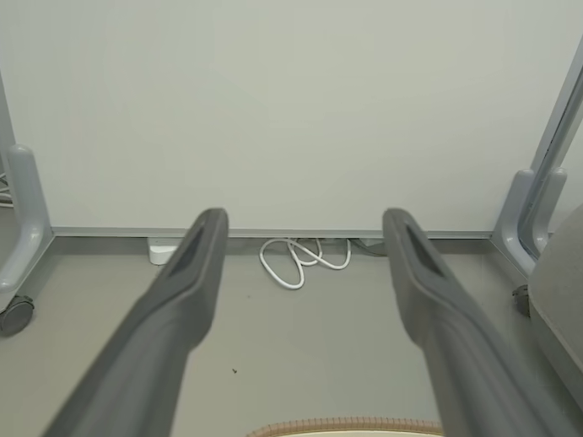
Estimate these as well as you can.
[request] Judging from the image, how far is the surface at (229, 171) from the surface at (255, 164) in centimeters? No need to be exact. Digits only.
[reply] 5
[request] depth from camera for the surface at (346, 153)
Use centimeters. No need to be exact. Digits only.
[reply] 76
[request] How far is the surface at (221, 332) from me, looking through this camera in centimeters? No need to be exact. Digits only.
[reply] 72
